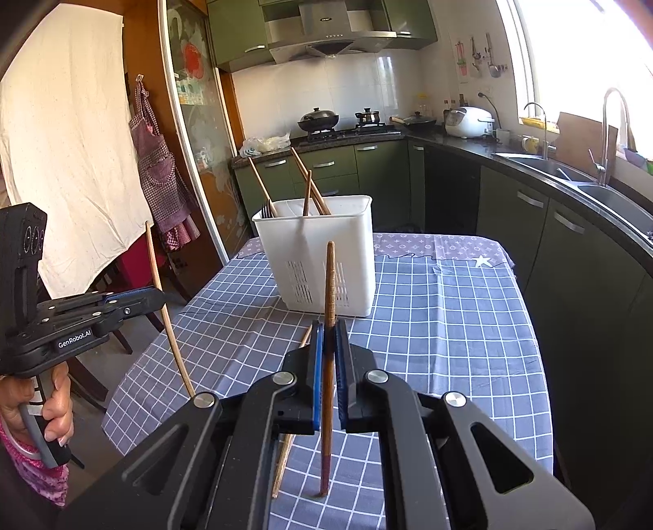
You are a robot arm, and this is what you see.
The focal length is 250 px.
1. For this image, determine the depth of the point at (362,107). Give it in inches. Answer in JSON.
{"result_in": 74.1}
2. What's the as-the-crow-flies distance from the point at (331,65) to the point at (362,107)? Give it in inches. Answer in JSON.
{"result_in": 19.2}
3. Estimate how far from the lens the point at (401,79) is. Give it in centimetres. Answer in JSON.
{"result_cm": 173.2}
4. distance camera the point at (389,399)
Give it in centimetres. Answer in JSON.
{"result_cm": 6.8}
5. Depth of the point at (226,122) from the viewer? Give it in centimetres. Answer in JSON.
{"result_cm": 159.5}
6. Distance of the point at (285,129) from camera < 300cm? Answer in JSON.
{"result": true}
